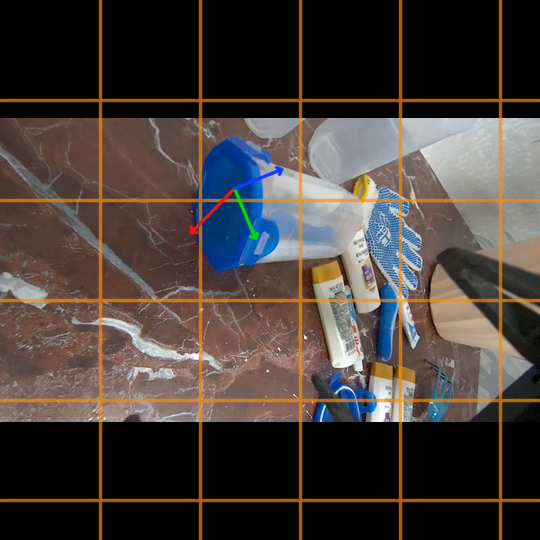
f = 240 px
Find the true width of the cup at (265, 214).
approximately 7.8 cm

